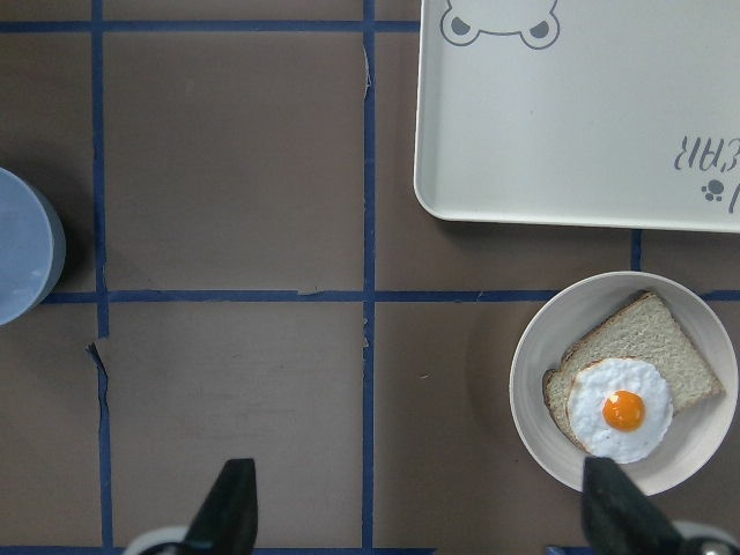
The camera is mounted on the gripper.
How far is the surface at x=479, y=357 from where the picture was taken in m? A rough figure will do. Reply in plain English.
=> The z-distance from the camera to the surface at x=479, y=357 is 0.48 m.
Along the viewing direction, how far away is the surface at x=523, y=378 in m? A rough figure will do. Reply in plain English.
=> Measured from the camera, the surface at x=523, y=378 is 0.47 m away.
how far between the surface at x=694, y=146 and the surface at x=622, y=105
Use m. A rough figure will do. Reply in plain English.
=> From the surface at x=694, y=146 to the surface at x=622, y=105 it is 0.07 m.
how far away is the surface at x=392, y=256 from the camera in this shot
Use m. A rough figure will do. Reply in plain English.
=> From the lens, the surface at x=392, y=256 is about 0.48 m away.
